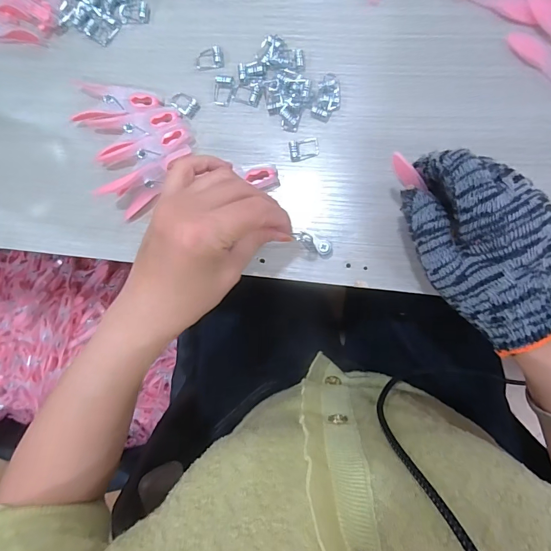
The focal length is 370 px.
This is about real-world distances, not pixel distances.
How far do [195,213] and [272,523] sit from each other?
172 mm

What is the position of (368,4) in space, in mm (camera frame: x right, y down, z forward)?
(74, -215, 294)

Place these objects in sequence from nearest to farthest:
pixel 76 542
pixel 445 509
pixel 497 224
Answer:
pixel 445 509 → pixel 497 224 → pixel 76 542

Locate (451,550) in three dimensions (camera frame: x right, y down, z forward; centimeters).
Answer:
(8.2, 12.8, 17.2)

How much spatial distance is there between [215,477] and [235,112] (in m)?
0.274

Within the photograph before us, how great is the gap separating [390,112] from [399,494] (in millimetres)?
267

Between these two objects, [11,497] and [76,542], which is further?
[11,497]

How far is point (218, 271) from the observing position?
9.19 inches

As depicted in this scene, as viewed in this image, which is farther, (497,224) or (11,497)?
(11,497)

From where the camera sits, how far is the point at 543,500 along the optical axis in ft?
0.650

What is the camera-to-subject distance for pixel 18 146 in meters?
0.344

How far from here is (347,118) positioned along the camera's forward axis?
0.297 metres

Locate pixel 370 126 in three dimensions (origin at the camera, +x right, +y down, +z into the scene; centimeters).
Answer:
(7.6, -11.9, 29.6)

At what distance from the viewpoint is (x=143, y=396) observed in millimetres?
739

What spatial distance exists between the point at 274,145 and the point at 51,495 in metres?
0.318

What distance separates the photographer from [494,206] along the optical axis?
20.9 cm

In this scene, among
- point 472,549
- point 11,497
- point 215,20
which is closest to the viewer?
point 472,549

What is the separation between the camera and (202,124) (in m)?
0.312

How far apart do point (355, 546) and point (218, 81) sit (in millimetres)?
331

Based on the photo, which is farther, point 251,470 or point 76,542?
point 76,542

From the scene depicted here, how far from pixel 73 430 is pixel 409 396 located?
27.7 cm

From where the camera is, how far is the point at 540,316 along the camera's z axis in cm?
22.4

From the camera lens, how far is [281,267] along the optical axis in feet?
0.993
